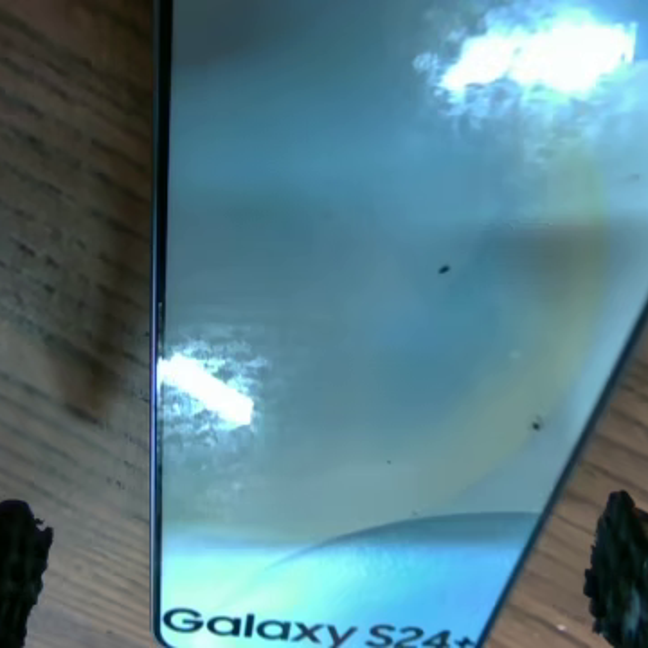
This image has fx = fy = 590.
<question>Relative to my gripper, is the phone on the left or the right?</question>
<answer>right</answer>
